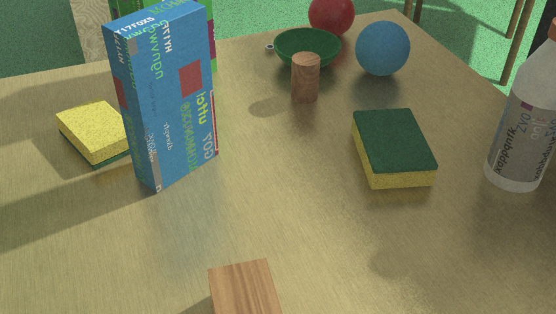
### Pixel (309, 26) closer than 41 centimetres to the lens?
No

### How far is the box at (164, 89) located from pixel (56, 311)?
21.0 centimetres

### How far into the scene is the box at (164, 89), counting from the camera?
48.0 centimetres

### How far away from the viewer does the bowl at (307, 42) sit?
75.8 centimetres

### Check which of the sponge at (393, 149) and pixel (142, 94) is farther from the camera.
The sponge at (393, 149)

